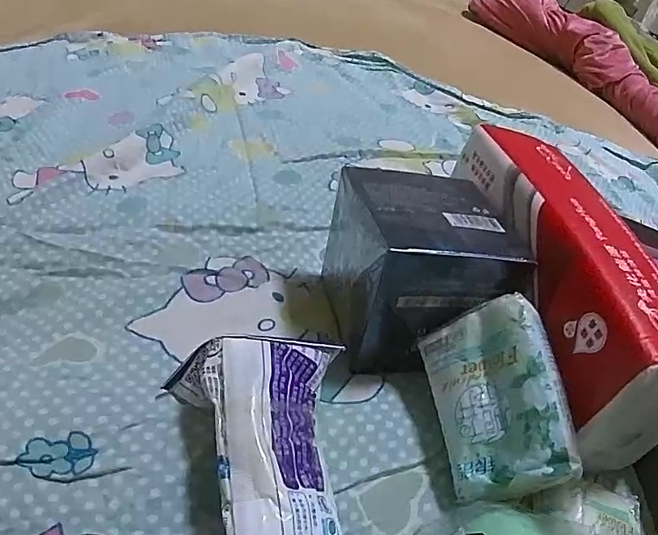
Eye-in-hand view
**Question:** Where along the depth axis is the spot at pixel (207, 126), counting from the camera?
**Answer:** 362mm

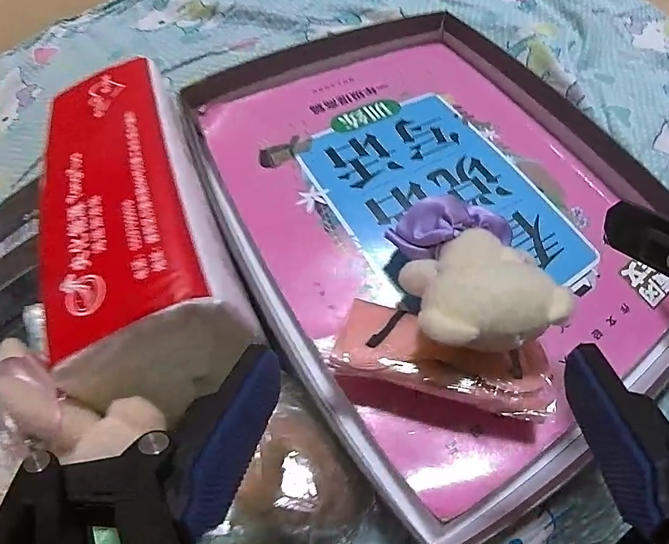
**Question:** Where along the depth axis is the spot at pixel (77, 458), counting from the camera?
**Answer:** 125mm

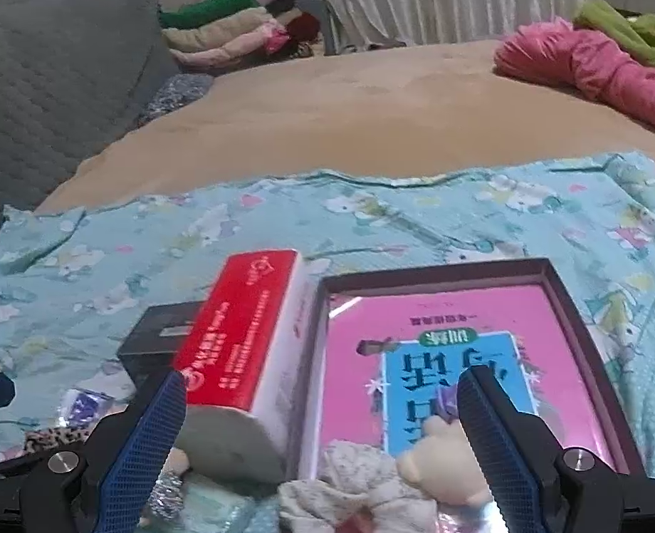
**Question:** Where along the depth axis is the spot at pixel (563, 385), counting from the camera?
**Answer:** 301mm

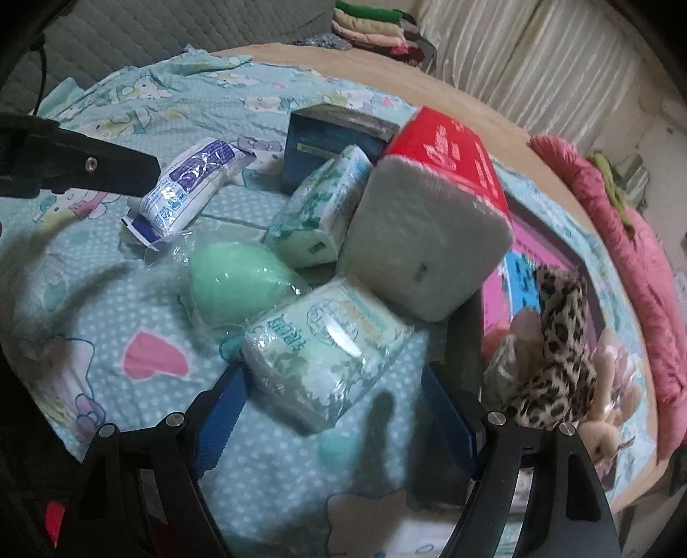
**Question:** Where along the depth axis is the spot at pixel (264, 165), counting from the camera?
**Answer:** 215mm

